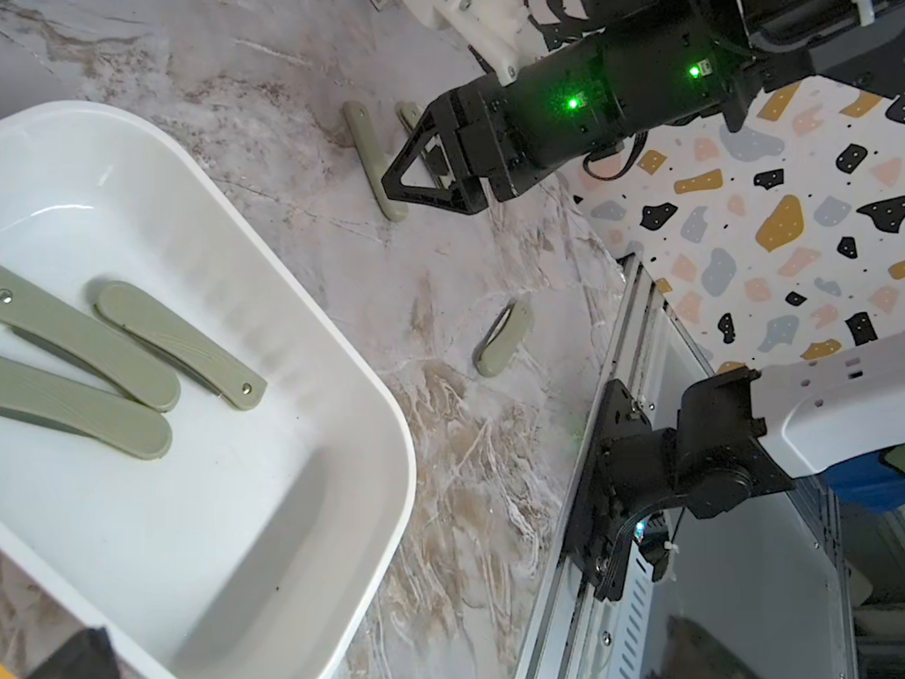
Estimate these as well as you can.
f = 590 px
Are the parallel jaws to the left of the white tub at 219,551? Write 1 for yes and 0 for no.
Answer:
0
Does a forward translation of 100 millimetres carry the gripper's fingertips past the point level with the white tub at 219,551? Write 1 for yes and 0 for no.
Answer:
0
